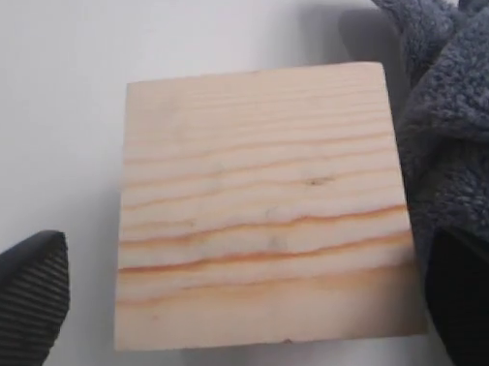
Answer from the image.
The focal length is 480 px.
Set the gripper width for the wooden cube at (x=261, y=220): how wide is it?
A) 8.0 cm B) 3.9 cm C) 1.9 cm D) 16.4 cm
A
Based on this photo, what's the distance between the towel at (x=488, y=129) and the wooden cube at (x=261, y=220)?
A) 4.5 cm B) 7.5 cm C) 2.6 cm
B
